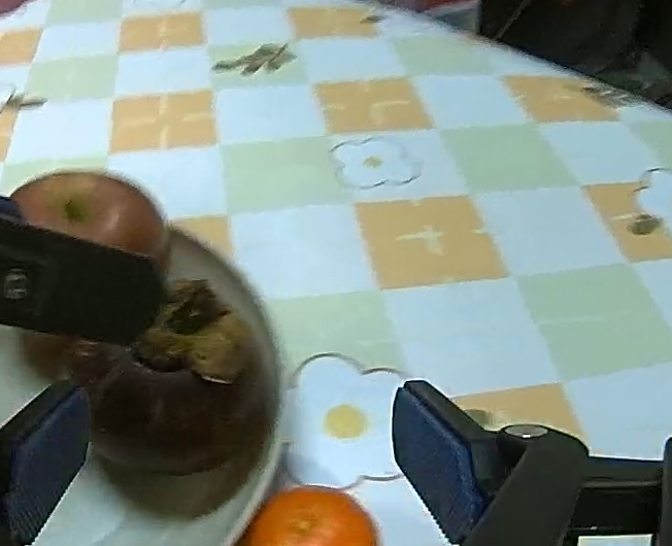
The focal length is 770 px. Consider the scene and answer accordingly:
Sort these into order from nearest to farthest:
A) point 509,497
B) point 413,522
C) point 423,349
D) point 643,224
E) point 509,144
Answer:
point 509,497
point 413,522
point 423,349
point 643,224
point 509,144

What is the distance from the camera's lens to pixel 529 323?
0.288m

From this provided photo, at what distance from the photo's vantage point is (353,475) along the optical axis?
9.44 inches

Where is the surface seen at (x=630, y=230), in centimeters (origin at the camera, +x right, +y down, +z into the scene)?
(13.3, -1.7, 32.8)

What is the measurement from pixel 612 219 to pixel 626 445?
12.3 centimetres

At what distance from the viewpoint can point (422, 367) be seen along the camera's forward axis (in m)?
0.272

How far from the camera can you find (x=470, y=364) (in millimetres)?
274

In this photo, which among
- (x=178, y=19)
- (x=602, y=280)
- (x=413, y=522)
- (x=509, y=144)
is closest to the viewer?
(x=413, y=522)

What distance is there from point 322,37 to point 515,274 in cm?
22.6

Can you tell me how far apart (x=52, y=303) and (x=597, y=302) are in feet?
0.763

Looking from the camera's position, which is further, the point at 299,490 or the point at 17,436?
the point at 299,490

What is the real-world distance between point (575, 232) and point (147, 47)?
27.8 centimetres

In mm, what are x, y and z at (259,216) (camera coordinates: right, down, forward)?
(-33, -24, 331)

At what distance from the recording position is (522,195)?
34.6cm

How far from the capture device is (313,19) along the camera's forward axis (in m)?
0.481

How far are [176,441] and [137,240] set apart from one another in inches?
2.86

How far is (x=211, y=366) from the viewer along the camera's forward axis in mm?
201

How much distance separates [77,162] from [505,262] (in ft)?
0.682

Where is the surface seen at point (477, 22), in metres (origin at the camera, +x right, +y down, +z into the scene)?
(0.258, -0.437, 1.296)

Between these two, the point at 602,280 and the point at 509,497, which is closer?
the point at 509,497

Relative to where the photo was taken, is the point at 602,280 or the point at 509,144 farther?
the point at 509,144

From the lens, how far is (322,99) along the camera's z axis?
40.3 cm

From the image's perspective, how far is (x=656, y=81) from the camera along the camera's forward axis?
43.12 inches
